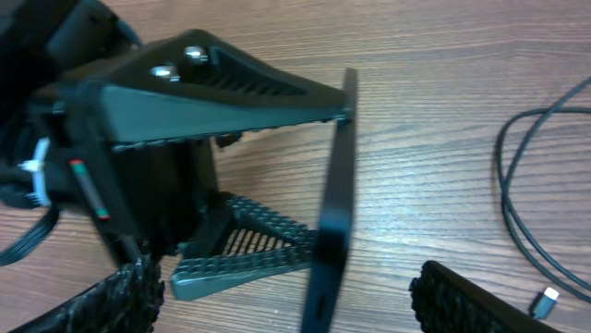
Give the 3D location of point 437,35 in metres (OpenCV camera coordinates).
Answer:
(0.172, -0.154, 0.353)

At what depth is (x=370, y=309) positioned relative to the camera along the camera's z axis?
0.940 feet

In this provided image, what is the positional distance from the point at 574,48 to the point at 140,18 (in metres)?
0.56

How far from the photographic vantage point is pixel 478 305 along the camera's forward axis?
0.210 feet

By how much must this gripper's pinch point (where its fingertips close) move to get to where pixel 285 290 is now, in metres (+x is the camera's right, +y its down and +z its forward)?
(-0.007, 0.093, 0.211)

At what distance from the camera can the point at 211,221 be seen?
173 millimetres

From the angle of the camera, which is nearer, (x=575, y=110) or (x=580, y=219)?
(x=580, y=219)

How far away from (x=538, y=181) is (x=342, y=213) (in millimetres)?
323

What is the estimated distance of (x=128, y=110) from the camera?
91 millimetres

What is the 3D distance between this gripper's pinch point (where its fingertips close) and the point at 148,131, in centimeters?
6.5

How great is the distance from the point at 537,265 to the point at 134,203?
330mm

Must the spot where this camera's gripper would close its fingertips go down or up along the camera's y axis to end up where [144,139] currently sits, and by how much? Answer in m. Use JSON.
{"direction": "up", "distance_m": 0.043}

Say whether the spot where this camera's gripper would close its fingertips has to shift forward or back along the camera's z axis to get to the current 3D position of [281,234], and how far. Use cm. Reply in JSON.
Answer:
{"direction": "forward", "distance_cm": 7.1}

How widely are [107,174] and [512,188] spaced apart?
339 millimetres

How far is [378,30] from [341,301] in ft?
1.04

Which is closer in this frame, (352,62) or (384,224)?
(384,224)

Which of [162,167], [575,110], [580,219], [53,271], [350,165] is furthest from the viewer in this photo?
[53,271]

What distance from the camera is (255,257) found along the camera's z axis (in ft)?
0.49

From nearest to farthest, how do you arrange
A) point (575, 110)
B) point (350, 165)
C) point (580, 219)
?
point (350, 165) → point (580, 219) → point (575, 110)

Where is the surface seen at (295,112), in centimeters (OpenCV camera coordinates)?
(0.1, -1.8, 10.0)

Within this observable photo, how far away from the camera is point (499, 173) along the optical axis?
295mm

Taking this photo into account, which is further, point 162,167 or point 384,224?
point 384,224

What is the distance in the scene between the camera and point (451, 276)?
78 millimetres

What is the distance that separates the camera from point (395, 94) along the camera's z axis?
1.123 ft

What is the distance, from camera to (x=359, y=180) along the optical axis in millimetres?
323

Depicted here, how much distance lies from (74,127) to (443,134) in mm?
323

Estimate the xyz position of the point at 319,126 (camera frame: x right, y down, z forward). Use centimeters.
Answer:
(3.1, -4.5, 35.0)
